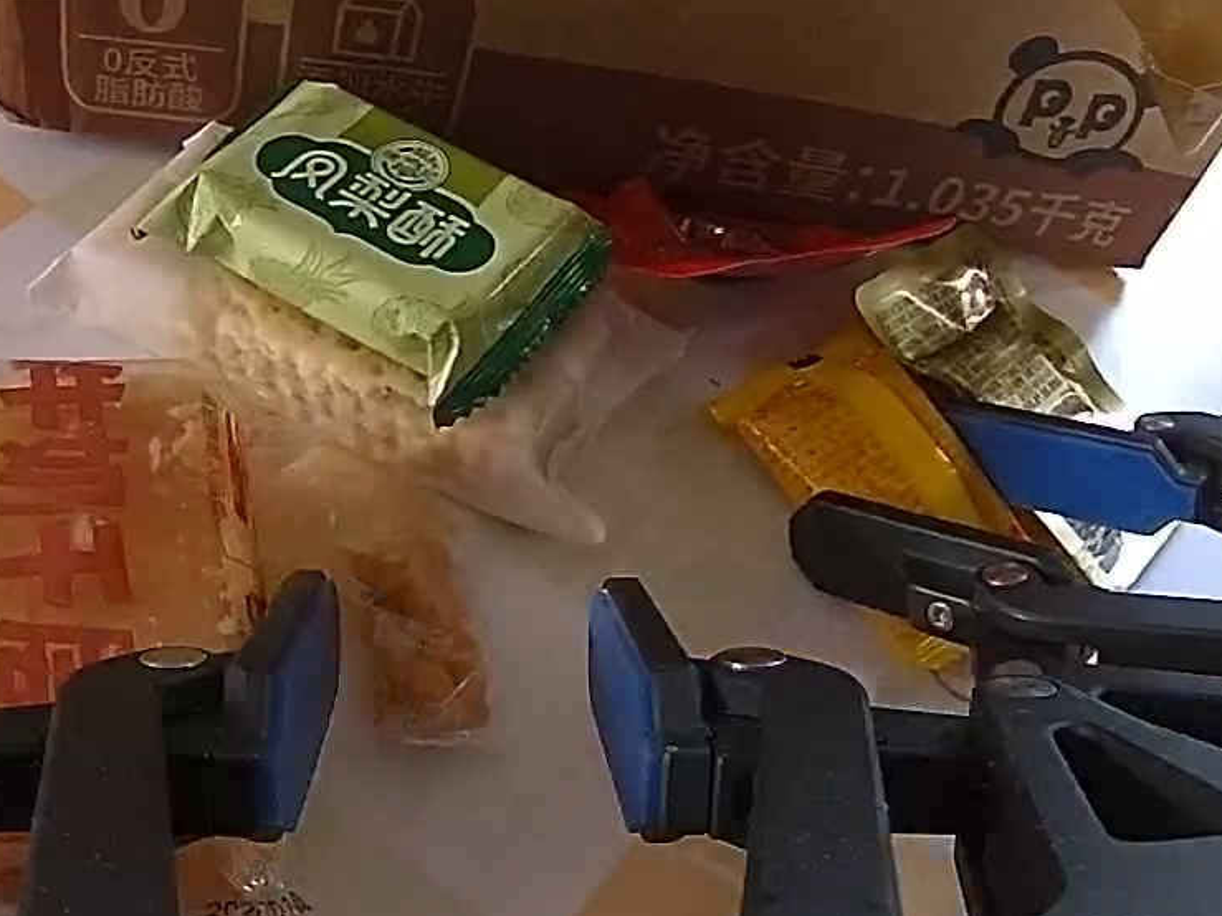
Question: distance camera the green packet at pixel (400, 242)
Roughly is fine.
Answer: Around 8 in.

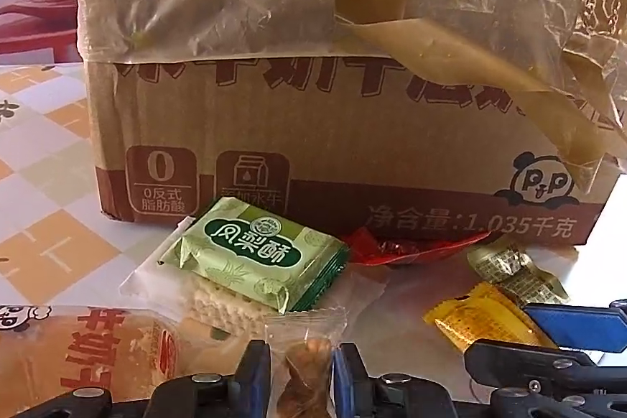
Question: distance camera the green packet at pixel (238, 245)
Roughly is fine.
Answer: Around 9 in.

